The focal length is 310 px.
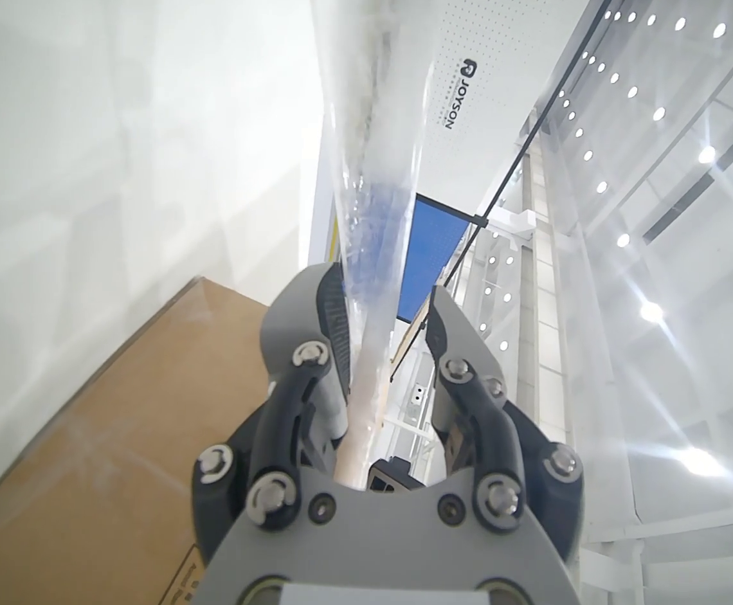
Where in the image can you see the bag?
[373,113]

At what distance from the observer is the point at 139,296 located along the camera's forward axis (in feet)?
0.635

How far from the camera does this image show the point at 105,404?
17.3 cm

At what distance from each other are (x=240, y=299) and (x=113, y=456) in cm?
11.4

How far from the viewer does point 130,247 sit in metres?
0.172

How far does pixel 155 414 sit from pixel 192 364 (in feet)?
0.108

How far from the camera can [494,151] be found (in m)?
1.944

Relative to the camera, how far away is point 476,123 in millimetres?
1862

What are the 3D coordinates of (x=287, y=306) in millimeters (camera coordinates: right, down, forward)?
(-27, 1, 108)

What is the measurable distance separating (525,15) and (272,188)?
2006 millimetres

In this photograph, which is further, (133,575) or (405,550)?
(133,575)

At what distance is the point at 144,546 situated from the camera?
0.141 meters

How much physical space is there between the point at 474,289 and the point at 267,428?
28.149ft

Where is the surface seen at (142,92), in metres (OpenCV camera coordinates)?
(-0.105, -0.098, 0.140)

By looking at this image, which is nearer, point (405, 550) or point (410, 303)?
point (405, 550)

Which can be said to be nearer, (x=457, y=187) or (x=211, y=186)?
(x=211, y=186)

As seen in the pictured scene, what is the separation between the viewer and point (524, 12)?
140.5 centimetres

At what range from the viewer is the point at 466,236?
2.474 meters
